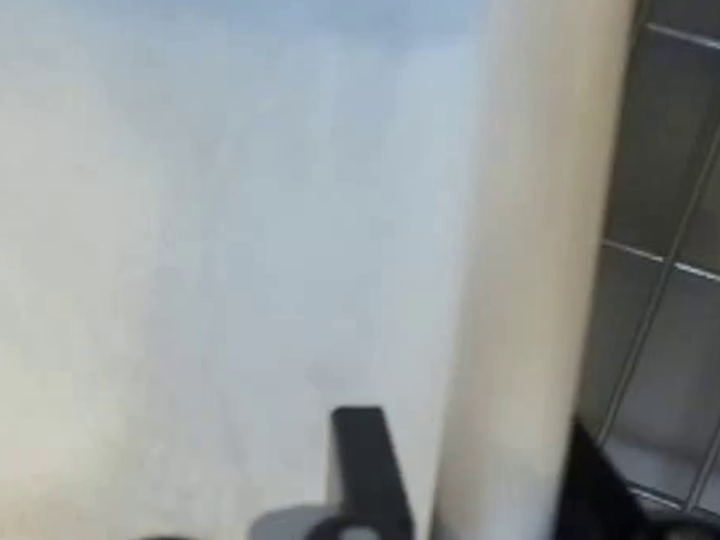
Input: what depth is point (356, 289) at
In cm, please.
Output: 31.1
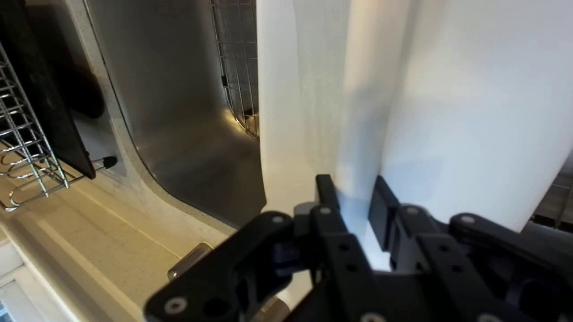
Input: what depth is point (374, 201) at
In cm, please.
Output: 15.3
